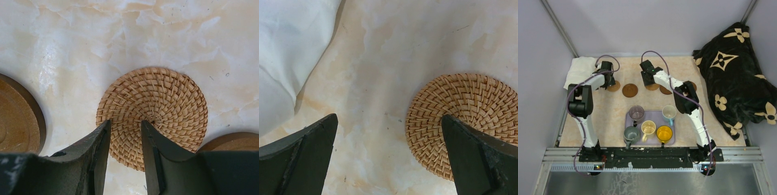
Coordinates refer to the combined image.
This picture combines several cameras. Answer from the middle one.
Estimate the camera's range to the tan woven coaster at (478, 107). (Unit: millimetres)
143 millimetres.
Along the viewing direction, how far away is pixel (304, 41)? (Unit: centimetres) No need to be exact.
15 centimetres.
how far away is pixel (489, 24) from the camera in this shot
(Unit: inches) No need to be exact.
5 inches.
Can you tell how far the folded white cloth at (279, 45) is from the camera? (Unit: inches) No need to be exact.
6 inches.
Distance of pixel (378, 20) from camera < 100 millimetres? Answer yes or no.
No.
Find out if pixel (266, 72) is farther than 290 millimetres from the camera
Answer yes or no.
No.
